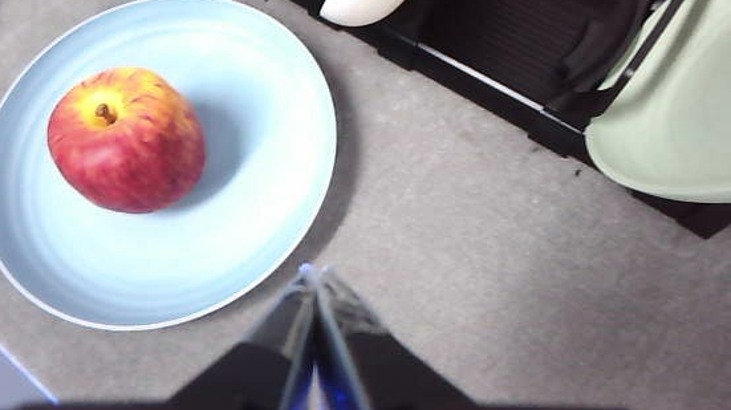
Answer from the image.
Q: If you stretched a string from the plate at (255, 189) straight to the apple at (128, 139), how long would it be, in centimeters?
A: 8.1 centimeters.
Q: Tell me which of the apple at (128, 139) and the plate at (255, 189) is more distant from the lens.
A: The plate.
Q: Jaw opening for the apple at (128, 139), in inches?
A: 3.0 inches.
